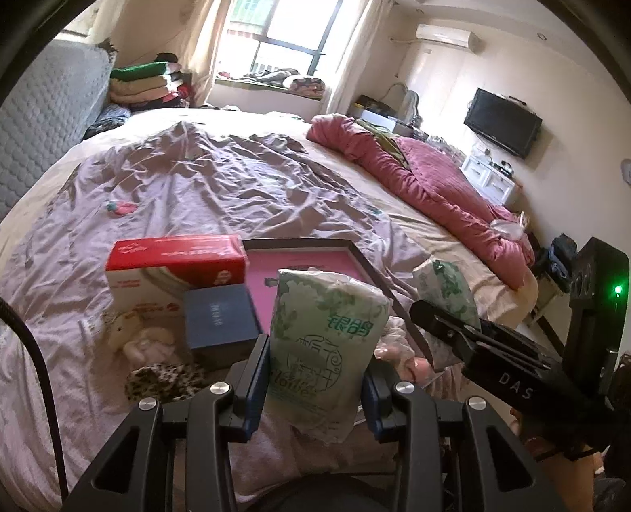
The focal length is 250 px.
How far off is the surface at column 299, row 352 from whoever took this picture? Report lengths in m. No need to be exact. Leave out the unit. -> 0.09
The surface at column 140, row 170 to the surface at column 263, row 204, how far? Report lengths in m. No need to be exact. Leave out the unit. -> 0.35
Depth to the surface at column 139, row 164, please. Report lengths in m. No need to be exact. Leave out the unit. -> 0.49
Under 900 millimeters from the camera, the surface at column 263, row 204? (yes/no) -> Yes
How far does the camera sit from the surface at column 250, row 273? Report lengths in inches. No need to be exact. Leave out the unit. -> 14
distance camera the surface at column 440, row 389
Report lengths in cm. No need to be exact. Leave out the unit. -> 31
